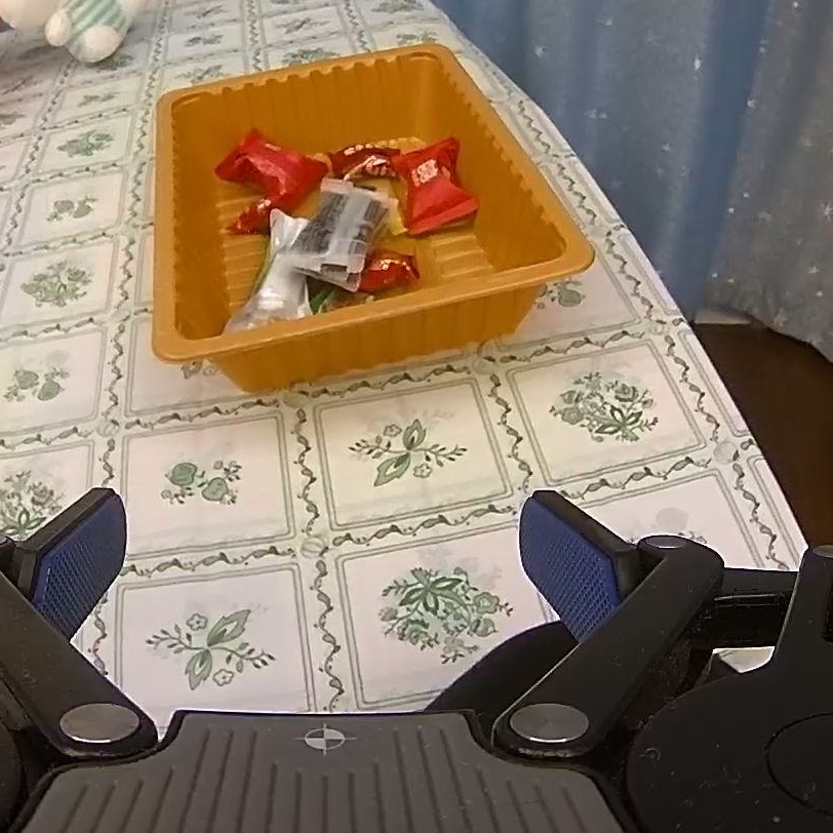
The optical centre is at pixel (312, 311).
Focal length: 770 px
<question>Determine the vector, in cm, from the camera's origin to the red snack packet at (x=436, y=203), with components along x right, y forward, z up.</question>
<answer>(7.2, 47.2, 7.2)</answer>
